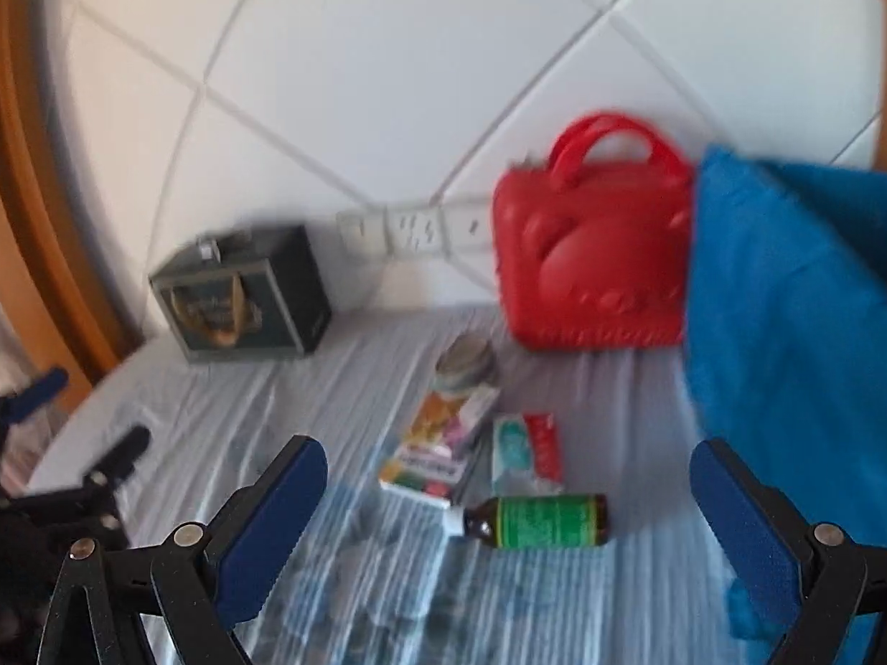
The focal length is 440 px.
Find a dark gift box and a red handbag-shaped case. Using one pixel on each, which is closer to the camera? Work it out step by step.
Dark gift box: pixel (240, 295), depth ≈ 55.3 cm
Red handbag-shaped case: pixel (590, 243), depth ≈ 46.9 cm
Compare the depths: 46.9 < 55.3
Answer: red handbag-shaped case
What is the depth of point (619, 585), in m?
0.328
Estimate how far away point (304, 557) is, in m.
0.367
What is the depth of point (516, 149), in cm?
57.1
